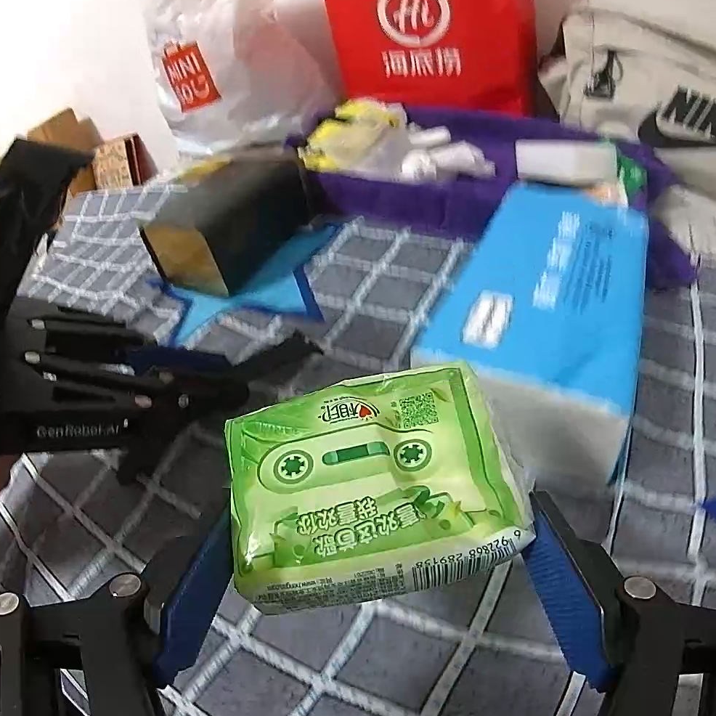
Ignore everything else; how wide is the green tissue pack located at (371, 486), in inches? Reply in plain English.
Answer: Side to side, the width of the green tissue pack located at (371, 486) is about 2.7 inches.
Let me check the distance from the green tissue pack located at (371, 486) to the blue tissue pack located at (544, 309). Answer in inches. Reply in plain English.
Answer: Measured point to point, the green tissue pack located at (371, 486) and the blue tissue pack located at (544, 309) are 4.3 inches apart.
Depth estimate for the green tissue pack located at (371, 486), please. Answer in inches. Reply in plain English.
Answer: From the viewpoint of this photo, the green tissue pack located at (371, 486) is 4.0 inches away.
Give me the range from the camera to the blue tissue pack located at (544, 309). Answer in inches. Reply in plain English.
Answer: The depth at the blue tissue pack located at (544, 309) is 6.6 inches.
